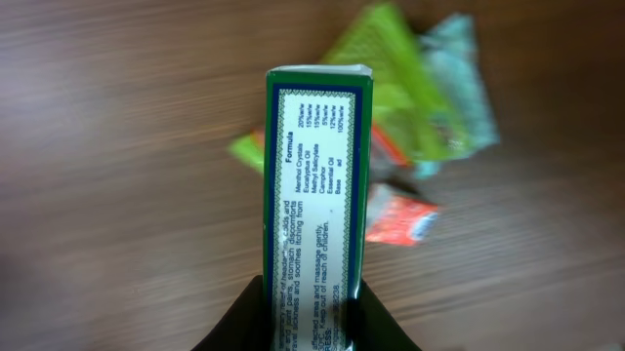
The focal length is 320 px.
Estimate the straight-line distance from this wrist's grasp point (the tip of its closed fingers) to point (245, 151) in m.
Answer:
0.203

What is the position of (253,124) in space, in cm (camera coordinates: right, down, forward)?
(-5.1, -4.5, 28.5)

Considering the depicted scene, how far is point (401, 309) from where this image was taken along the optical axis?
1.230 ft

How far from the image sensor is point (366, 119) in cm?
7.4

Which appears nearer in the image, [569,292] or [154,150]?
[154,150]

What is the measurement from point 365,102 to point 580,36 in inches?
14.49

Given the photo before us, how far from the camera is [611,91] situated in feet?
1.094

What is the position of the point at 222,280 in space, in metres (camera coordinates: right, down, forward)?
(-0.090, 0.109, 0.326)

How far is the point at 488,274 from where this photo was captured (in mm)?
380

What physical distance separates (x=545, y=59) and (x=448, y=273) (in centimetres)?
24.8

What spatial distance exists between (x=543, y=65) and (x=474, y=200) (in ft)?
0.495

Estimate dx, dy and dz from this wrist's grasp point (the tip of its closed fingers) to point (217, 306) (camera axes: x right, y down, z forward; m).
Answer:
(-0.098, 0.106, 0.240)

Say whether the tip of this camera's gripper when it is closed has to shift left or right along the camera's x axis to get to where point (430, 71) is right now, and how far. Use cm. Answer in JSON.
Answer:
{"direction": "right", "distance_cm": 10.0}

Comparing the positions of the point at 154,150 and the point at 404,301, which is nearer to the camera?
the point at 154,150

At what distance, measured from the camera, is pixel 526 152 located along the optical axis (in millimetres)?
339

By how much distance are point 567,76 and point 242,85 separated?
32.6 cm

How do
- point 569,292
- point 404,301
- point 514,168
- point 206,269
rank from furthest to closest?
point 569,292
point 404,301
point 514,168
point 206,269

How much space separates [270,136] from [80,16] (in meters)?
0.263

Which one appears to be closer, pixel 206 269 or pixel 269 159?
pixel 269 159

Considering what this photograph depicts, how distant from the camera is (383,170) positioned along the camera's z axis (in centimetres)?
31.7

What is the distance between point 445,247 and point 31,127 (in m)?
0.415

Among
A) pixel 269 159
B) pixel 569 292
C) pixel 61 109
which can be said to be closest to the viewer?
pixel 269 159

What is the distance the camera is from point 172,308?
0.327 meters

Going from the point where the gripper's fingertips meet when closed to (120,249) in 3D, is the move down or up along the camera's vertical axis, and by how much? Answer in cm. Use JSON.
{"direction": "down", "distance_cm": 3.7}

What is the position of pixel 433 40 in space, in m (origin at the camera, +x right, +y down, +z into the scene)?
(0.110, -0.119, 0.279)

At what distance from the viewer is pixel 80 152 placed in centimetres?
26.9

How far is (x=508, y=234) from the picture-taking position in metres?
0.368
